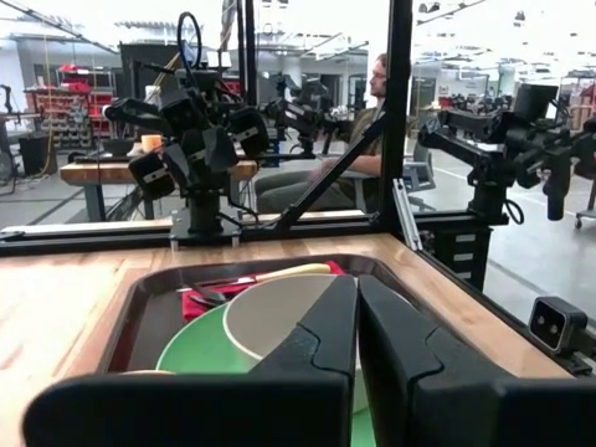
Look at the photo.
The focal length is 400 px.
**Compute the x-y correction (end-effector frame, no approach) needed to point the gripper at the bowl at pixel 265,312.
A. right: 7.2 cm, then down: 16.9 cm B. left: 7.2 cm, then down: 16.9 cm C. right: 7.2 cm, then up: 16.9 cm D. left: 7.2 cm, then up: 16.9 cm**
B

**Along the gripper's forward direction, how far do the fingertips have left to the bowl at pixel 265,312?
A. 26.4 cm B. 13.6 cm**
A

